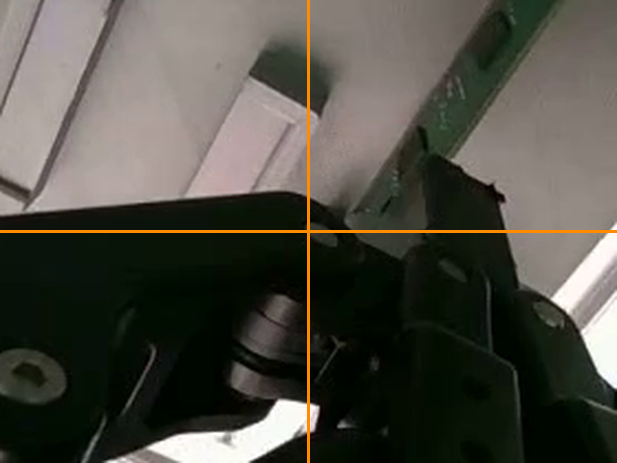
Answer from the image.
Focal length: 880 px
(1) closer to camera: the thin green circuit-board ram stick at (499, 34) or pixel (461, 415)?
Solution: pixel (461, 415)
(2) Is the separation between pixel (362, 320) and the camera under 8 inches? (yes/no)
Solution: yes
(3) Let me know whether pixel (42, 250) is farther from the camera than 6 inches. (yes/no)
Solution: no
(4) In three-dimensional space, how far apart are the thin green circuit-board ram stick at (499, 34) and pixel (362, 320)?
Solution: 3.2 inches
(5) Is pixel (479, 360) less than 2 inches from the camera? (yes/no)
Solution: no
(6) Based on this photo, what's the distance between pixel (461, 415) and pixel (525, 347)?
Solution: 1.4 inches
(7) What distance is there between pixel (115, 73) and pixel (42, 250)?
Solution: 4.4 inches
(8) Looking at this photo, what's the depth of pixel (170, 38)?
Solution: 7.5 inches
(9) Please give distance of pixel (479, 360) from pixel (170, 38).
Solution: 4.6 inches
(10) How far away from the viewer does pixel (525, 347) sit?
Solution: 4.7 inches
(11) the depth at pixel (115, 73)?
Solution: 7.7 inches
